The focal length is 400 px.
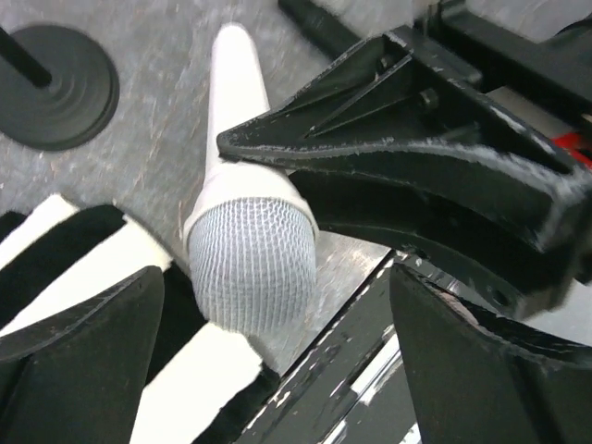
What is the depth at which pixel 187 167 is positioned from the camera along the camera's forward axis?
354mm

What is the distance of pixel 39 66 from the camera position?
30.5cm

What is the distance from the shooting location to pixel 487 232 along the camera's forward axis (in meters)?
0.13

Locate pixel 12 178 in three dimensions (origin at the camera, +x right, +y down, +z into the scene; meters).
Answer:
(-0.244, -0.038, 0.331)

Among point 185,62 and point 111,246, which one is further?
point 185,62

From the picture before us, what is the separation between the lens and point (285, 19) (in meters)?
0.38

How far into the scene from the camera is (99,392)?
0.305ft

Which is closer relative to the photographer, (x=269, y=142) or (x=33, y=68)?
(x=269, y=142)

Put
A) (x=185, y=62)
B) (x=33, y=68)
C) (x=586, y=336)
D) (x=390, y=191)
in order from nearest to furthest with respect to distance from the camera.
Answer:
1. (x=390, y=191)
2. (x=33, y=68)
3. (x=185, y=62)
4. (x=586, y=336)

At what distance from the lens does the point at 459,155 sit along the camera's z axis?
109 mm

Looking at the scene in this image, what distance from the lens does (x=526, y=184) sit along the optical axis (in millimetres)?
98

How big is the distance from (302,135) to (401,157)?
0.04 metres

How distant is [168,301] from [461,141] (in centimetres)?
26.0

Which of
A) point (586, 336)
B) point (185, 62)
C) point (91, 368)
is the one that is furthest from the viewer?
point (586, 336)

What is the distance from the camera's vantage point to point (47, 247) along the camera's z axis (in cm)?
29.5

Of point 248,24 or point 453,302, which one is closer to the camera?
point 453,302

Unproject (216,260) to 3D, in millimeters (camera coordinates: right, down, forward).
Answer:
(-24, 12, 121)

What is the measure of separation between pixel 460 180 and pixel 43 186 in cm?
34.5

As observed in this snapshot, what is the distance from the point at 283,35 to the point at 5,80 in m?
0.24

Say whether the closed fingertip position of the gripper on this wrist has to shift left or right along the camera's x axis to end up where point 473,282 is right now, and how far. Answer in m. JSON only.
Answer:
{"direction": "right", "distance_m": 0.070}

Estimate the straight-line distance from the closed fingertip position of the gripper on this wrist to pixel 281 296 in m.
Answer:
0.02

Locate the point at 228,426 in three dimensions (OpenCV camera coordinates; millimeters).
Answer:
(-54, 164, 315)

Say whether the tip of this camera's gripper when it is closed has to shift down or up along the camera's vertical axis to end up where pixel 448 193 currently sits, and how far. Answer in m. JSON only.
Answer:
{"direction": "up", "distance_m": 0.027}

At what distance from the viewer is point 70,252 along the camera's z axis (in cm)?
30.1

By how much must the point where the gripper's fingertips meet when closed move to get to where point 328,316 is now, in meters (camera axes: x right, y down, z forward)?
(0.037, 0.066, 0.211)

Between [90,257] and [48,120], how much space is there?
0.401 ft

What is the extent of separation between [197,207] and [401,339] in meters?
0.08
